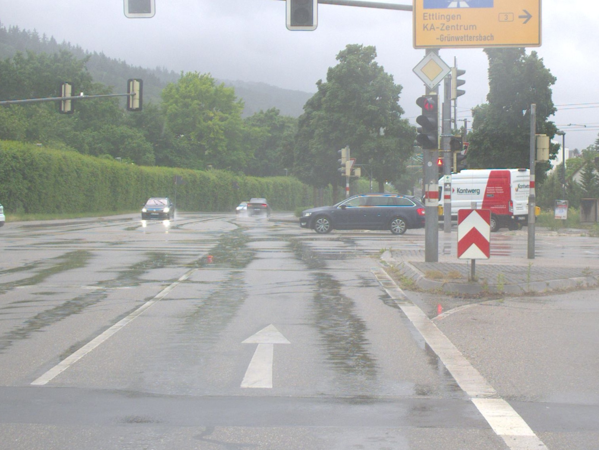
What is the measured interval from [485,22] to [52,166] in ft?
168

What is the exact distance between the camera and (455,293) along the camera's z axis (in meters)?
20.1

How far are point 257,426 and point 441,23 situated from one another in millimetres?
20032

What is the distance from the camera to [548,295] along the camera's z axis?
20.5 meters

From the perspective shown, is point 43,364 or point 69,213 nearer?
point 43,364

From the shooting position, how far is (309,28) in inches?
1093

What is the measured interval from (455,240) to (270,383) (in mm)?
10306

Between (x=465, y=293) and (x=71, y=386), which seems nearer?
(x=71, y=386)

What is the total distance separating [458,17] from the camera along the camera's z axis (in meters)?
27.7

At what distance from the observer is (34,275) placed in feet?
76.5

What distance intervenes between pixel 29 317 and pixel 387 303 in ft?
16.7

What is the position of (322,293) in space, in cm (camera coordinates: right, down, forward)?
(34, 101, 2041)

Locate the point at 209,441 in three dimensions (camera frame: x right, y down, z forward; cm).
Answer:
(-54, 130, 828)

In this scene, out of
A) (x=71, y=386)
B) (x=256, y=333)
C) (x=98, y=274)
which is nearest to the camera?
(x=71, y=386)

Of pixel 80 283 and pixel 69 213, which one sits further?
pixel 69 213

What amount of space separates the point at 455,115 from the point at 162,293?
531cm

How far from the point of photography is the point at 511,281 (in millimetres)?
20358

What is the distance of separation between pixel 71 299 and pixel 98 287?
226 cm

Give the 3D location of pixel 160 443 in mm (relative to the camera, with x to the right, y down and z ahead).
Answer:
(-835, 1304, 8248)

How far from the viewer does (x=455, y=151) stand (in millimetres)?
20671

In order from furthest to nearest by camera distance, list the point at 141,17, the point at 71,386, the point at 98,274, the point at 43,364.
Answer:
the point at 141,17, the point at 98,274, the point at 43,364, the point at 71,386

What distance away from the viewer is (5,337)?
1387 cm

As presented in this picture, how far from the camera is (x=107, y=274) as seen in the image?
926 inches
